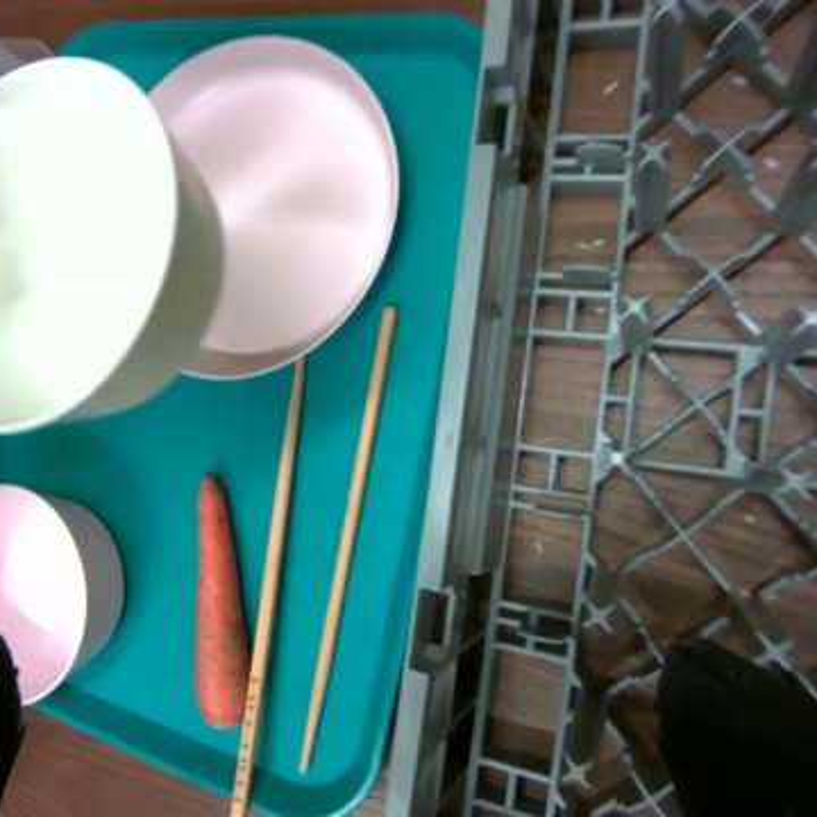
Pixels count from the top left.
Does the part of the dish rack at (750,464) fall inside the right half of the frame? yes
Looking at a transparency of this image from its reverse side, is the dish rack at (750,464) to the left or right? left
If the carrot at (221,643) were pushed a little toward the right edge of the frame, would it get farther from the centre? no
